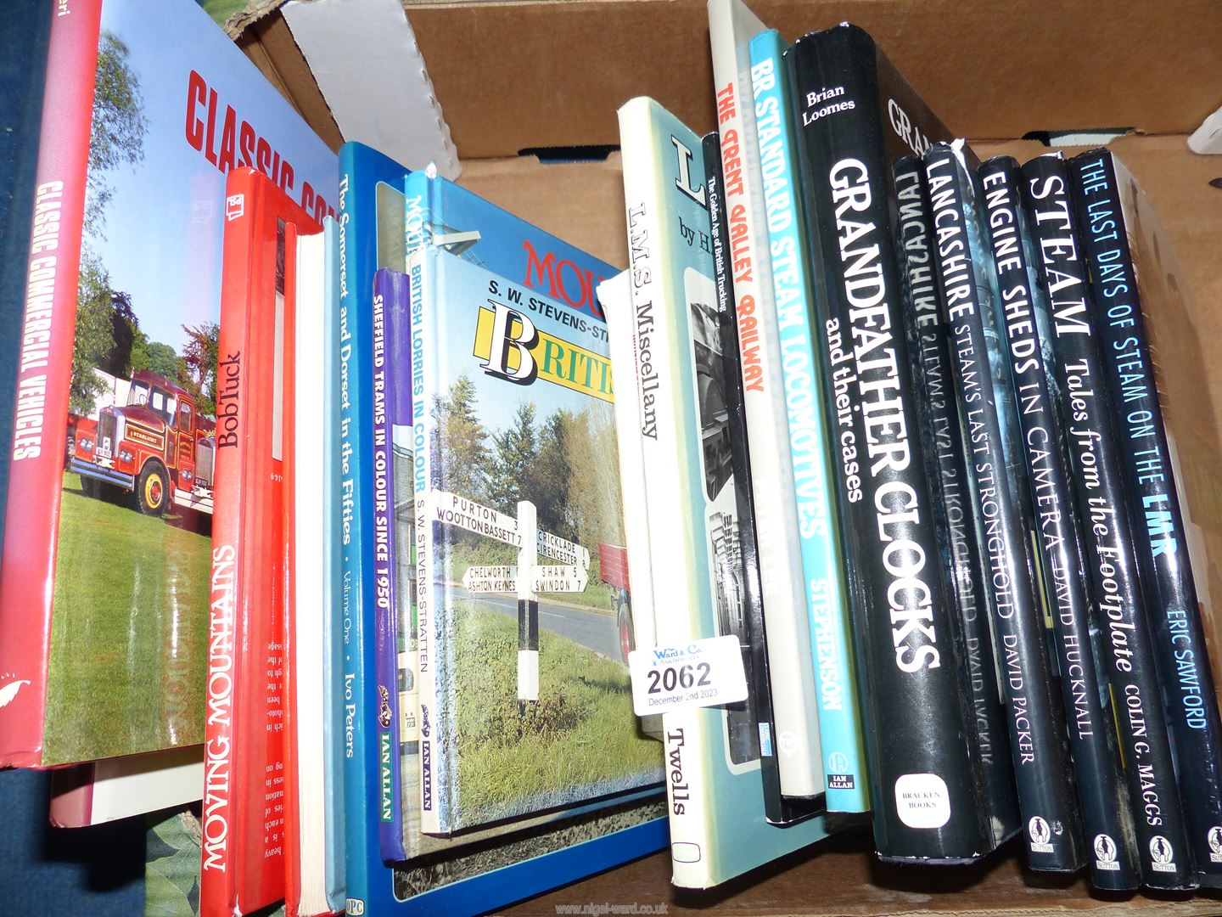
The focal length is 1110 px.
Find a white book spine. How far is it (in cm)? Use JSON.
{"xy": [663, 460], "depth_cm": 39.4}
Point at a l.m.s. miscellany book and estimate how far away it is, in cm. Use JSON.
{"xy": [693, 495], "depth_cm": 39.3}
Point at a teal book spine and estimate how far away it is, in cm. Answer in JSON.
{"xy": [805, 434], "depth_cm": 38.9}
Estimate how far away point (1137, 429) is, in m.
0.410
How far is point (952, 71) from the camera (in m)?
0.546
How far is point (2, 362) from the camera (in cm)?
53.8
